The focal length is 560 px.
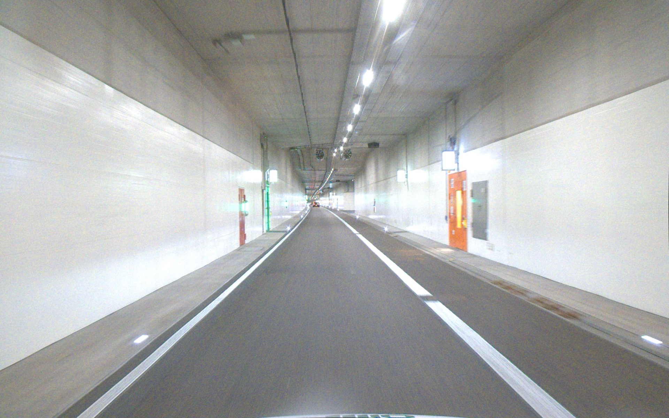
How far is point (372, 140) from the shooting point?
3401 cm

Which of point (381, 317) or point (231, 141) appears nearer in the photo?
point (381, 317)

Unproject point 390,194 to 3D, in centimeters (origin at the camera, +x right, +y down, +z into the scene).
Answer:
(340, -71, 3768)

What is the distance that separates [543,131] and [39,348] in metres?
9.79

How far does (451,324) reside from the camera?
730 centimetres

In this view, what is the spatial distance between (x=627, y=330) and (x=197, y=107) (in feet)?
33.0

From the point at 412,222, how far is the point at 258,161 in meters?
8.48

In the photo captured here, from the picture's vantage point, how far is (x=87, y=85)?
6.96m

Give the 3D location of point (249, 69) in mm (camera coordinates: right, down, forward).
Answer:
(-2434, -3471, 15103)

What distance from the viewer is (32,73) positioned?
5.67m

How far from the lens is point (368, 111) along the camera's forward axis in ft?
71.2

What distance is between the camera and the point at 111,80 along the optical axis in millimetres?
7854

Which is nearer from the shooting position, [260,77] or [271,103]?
[260,77]

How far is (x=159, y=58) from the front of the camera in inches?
402

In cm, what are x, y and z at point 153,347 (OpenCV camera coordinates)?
(-199, 144, 600)

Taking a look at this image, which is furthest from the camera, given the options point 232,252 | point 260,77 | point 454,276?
point 232,252

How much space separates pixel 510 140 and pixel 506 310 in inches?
251

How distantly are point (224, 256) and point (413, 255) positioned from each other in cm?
557

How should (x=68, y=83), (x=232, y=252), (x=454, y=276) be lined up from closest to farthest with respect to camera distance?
1. (x=68, y=83)
2. (x=454, y=276)
3. (x=232, y=252)

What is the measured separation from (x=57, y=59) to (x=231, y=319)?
12.0 feet

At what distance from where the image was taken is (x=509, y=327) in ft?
23.5

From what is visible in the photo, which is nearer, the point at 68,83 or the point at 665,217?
the point at 68,83

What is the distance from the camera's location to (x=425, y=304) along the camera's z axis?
868cm
